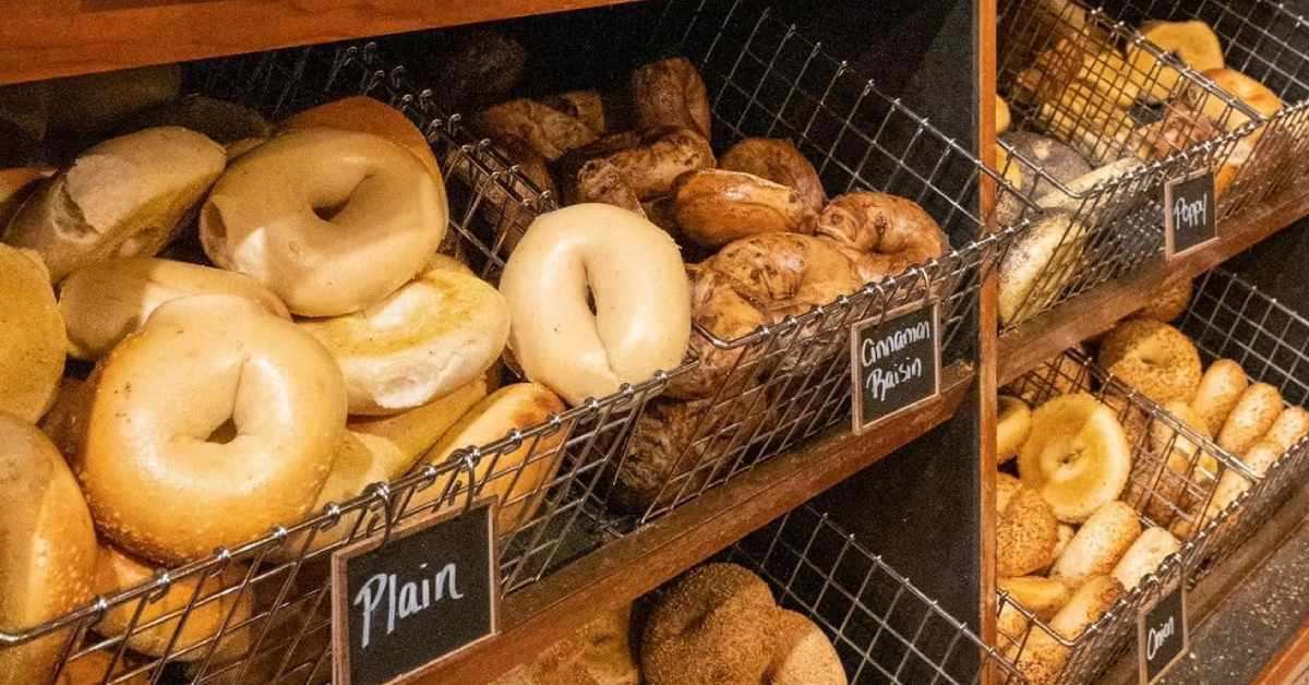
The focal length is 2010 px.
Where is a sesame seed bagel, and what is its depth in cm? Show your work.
Position in the image: (1152, 359)
Endpoints: (1105, 337), (1199, 383)
Apparent size = sqrt((1199 - 1105)^2 + (383 - 337)^2) = 105 px
Real size: about 9.7 cm
Depth = focal length * real size / apparent size = 2010 * 9.7 / 105 = 185.7 cm
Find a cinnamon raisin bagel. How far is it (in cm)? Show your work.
Position in the image: (881, 233)
Endpoints: (818, 216), (948, 248)
Apparent size = sqrt((948 - 818)^2 + (248 - 216)^2) = 134 px
Real size: about 8.6 cm
Depth = focal length * real size / apparent size = 2010 * 8.6 / 134 = 129.0 cm
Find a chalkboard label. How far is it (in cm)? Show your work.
Position in the image: (896, 363)
Endpoints: (857, 434), (934, 301)
Apparent size = sqrt((934 - 857)^2 + (434 - 301)^2) = 154 px
Real size: about 9.3 cm
Depth = focal length * real size / apparent size = 2010 * 9.3 / 154 = 121.4 cm
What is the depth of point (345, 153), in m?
1.06
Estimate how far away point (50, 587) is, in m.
0.90
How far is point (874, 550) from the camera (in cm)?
146.3
